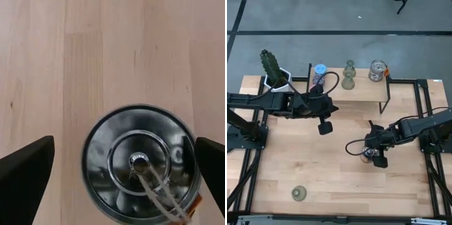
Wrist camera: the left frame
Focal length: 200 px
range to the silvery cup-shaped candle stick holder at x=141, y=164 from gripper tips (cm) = 2.7
